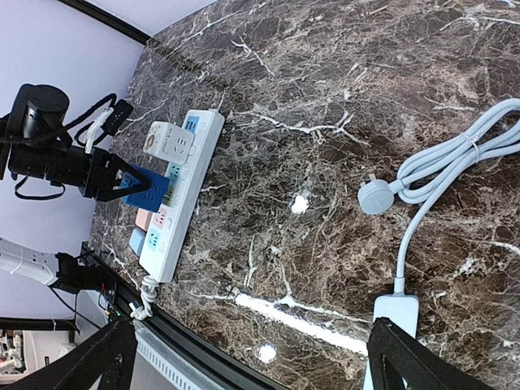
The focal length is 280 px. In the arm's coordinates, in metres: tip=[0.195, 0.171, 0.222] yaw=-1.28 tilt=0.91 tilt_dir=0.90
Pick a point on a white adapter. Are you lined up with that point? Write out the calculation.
White adapter: pixel (168, 142)
Going straight down, the gripper lands at: (377, 287)
Gap right in the picture ≈ -0.266 m
Gap up in the picture ≈ 0.211 m
Picture right, in the arm's axes = (cos(yaw), sin(yaw)) = (cos(-1.28), sin(-1.28)) = (0.287, -0.958)
Picture up, in the arm's axes = (-sin(yaw), cos(yaw)) = (0.958, 0.287)
Move = gap right × picture right + gap up × picture up = -0.266 × (0.287, -0.958) + 0.211 × (0.958, 0.287) = (0.126, 0.315) m
Goal = tip + move = (0.195, 0.171) + (0.126, 0.315) = (0.321, 0.486) m
Distance to move = √(0.126² + 0.315²) = 0.339 m
Lined up (within 0.02 m)? 0.339 ≥ 0.02, so no
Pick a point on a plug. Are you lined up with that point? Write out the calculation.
Plug: pixel (374, 194)
Going straight down, the gripper lands at: (377, 287)
Gap right in the picture ≈ 0.010 m
Gap up in the picture ≈ 0.092 m
Picture right, in the arm's axes = (cos(yaw), sin(yaw)) = (cos(-1.28), sin(-1.28)) = (0.287, -0.958)
Picture up, in the arm's axes = (-sin(yaw), cos(yaw)) = (0.958, 0.287)
Move = gap right × picture right + gap up × picture up = 0.010 × (0.287, -0.958) + 0.092 × (0.958, 0.287) = (0.091, 0.017) m
Goal = tip + move = (0.195, 0.171) + (0.091, 0.017) = (0.286, 0.188) m
Distance to move = √(0.091² + 0.017²) = 0.093 m
Lined up (within 0.02 m)? 0.093 ≥ 0.02, so no
